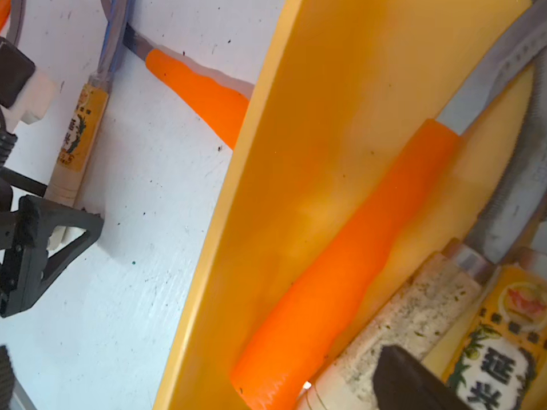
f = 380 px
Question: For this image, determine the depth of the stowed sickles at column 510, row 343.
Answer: Approximately 15.9 centimetres

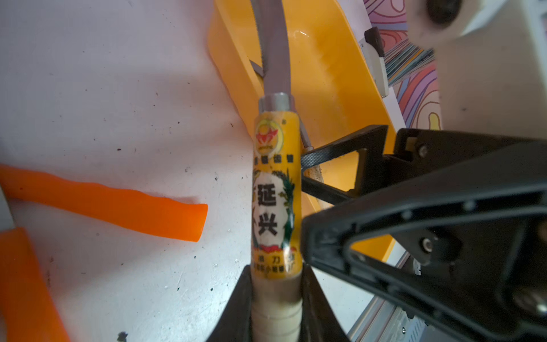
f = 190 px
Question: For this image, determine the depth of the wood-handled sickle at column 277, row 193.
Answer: Approximately 8.0 centimetres

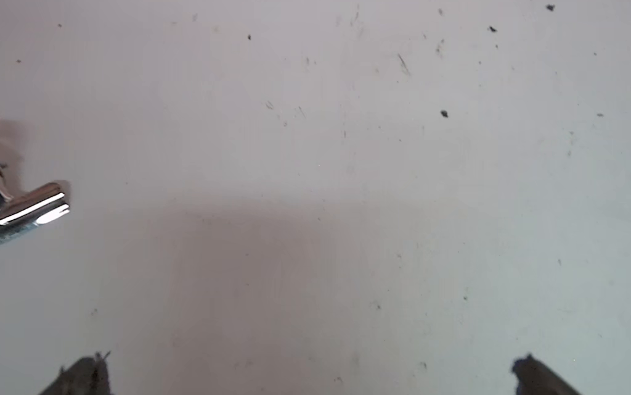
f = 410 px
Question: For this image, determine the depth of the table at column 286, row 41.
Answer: Approximately 25.3 centimetres

